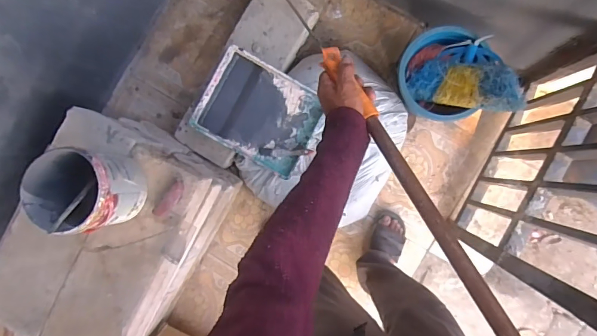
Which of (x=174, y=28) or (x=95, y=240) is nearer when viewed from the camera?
(x=95, y=240)

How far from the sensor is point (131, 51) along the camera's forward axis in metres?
1.372

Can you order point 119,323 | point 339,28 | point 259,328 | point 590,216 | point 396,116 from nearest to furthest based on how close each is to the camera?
point 259,328 < point 119,323 < point 396,116 < point 339,28 < point 590,216

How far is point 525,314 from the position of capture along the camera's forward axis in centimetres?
144.2

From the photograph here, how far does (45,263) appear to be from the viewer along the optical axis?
3.230 ft

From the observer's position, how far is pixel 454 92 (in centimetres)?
105.3

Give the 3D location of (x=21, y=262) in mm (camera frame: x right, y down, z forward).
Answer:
(-722, 246, 1000)

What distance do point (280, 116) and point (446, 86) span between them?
496 millimetres

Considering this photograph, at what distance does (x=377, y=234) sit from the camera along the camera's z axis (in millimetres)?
1277

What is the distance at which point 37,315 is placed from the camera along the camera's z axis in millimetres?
1006

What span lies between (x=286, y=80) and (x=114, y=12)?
1.900ft

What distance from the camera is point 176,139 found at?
129.6 centimetres

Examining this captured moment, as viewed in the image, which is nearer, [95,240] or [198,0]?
[95,240]

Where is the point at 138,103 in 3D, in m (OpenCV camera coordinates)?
(-0.593, -0.240, 1.421)

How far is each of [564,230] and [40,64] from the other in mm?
1321

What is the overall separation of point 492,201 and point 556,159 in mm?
501

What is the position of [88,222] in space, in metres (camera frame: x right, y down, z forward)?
(-0.433, 0.112, 0.790)

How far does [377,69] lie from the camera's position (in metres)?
1.308

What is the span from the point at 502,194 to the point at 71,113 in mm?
1320

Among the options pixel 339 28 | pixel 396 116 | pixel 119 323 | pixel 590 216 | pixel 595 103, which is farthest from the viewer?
pixel 590 216

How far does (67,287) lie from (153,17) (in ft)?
3.011

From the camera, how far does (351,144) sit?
496 millimetres

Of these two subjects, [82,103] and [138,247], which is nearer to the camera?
[138,247]
